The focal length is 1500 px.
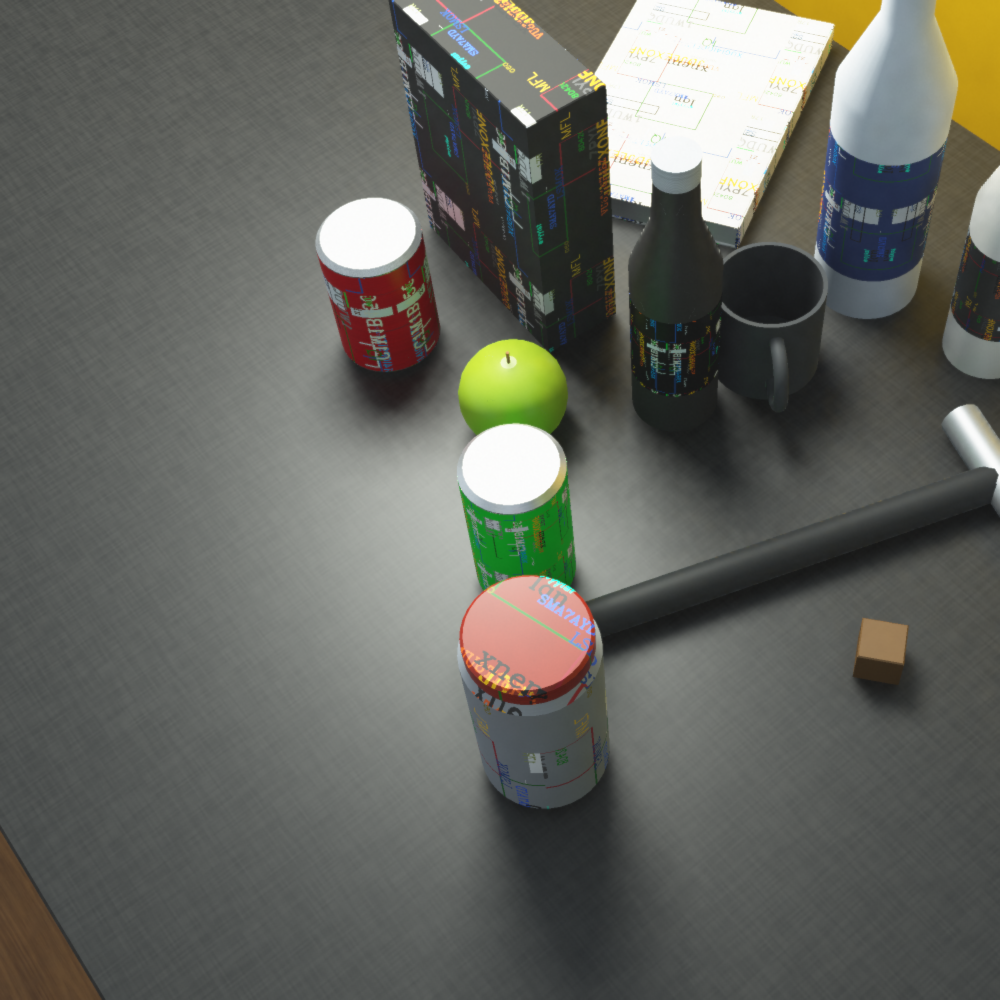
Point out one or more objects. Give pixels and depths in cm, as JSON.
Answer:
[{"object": "mug", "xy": [771, 298], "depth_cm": 107.3}]

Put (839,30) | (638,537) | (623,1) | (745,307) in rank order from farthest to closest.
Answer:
1. (839,30)
2. (623,1)
3. (745,307)
4. (638,537)

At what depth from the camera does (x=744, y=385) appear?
3.430 feet

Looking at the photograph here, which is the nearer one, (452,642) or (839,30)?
(452,642)

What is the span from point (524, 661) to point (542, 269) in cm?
33.9

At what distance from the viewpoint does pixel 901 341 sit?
1.070 m

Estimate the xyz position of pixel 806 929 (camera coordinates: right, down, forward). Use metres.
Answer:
(0.173, 0.242, 0.843)

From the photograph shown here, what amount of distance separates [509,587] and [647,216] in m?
0.444

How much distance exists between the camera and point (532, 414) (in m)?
1.000

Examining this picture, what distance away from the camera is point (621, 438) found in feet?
3.428

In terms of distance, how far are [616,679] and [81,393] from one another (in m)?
0.463

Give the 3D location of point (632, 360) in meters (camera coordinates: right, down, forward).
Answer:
(0.090, -0.095, 1.015)

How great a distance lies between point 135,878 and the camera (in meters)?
0.897

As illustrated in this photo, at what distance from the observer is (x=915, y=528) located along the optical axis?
0.971 metres

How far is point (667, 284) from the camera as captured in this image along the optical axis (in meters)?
0.924

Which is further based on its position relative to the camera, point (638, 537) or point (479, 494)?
point (638, 537)

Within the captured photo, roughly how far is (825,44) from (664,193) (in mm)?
426

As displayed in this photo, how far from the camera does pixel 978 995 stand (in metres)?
0.815
